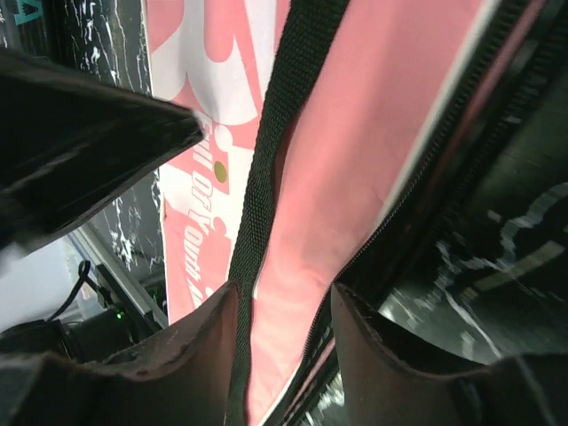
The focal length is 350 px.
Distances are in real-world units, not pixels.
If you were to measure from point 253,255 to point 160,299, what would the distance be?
0.776 ft

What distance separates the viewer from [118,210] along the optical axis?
37.9cm

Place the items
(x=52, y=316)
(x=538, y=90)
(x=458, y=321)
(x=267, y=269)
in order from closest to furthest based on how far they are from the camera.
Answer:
(x=538, y=90) → (x=458, y=321) → (x=267, y=269) → (x=52, y=316)

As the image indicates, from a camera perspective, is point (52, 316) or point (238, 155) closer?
point (238, 155)

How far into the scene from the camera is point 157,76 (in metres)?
0.205

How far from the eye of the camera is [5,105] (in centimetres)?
11.2

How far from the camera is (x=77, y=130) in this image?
0.414ft

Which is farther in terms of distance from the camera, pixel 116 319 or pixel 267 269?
pixel 116 319

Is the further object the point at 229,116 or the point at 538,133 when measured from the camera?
the point at 229,116

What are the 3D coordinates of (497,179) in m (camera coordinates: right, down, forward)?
(0.064, -0.011, 0.106)

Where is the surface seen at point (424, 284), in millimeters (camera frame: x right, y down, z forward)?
(54, 27, 136)

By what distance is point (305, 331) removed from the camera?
0.579ft

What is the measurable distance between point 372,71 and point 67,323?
0.406 meters

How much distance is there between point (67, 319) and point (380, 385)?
1.320 feet

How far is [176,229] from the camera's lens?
0.246 metres

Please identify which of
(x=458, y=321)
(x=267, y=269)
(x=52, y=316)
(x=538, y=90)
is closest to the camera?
(x=538, y=90)

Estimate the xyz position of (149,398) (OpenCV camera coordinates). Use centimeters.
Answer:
(-2.4, 3.2, 6.0)

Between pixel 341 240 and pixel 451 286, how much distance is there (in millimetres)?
46

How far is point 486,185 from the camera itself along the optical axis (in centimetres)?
10.9

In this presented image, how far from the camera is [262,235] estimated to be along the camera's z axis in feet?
0.593

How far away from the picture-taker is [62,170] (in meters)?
0.125

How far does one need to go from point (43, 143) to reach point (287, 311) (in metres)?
0.128
